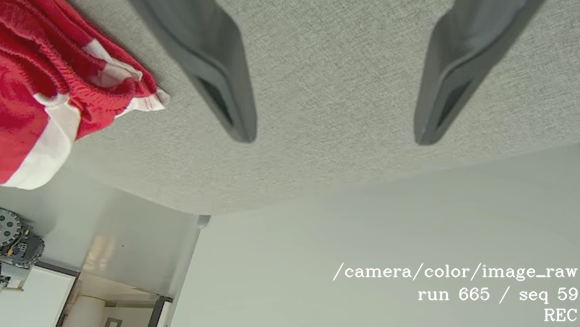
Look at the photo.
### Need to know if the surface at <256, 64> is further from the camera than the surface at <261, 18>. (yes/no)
Yes.

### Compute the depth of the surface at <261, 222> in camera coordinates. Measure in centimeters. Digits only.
99.4

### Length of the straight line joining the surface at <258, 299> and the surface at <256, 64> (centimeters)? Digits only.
71.1

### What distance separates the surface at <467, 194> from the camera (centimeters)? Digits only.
63.8

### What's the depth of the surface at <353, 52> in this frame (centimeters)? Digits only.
24.1

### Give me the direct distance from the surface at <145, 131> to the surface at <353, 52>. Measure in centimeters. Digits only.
24.2

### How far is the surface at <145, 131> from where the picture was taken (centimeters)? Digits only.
40.2

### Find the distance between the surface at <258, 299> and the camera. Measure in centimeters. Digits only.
88.1

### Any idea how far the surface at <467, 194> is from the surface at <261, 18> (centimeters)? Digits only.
53.1

